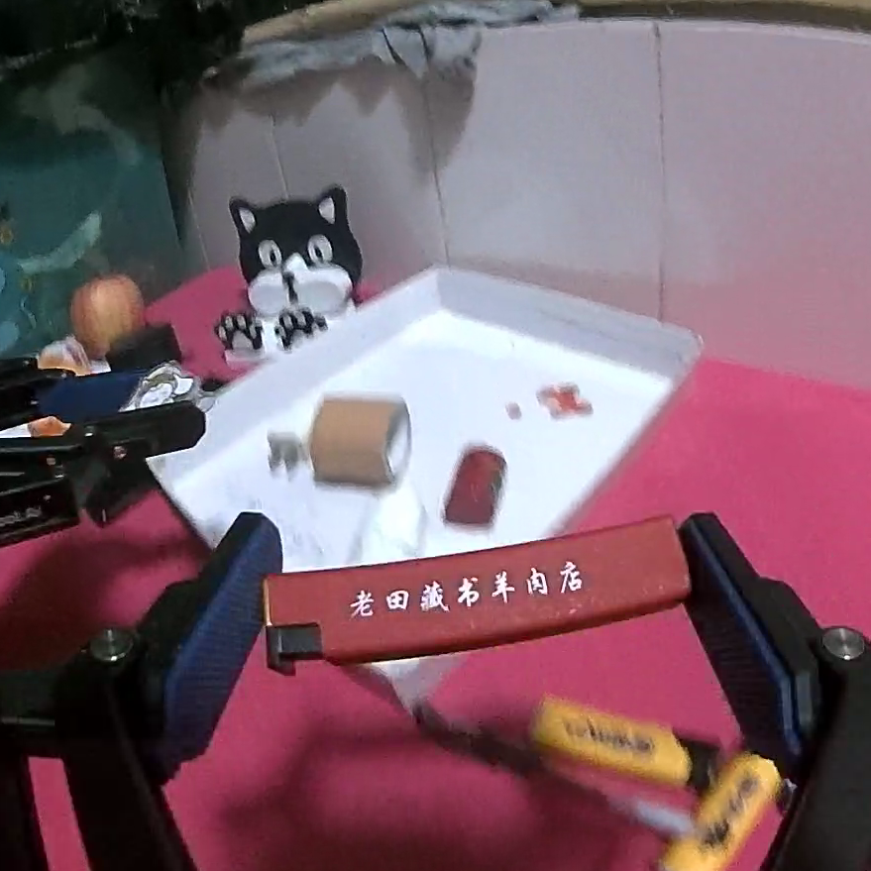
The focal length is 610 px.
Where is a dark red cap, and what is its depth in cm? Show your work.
Pixel: (476, 486)
Endpoints: (465, 526), (488, 446)
Size in the image = sqrt((488 - 465)^2 + (526 - 446)^2) = 83 px
Actual size: about 4.7 cm
Depth = focal length * actual size / size in the image = 610 * 4.7 / 83 = 34.5 cm
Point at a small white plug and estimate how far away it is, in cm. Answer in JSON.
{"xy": [284, 449], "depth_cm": 38.1}
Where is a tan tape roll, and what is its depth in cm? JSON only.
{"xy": [360, 444], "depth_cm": 34.5}
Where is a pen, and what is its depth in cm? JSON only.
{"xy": [484, 745], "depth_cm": 21.6}
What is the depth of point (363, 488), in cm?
36.8
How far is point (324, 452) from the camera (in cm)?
34.9
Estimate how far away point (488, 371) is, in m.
0.465
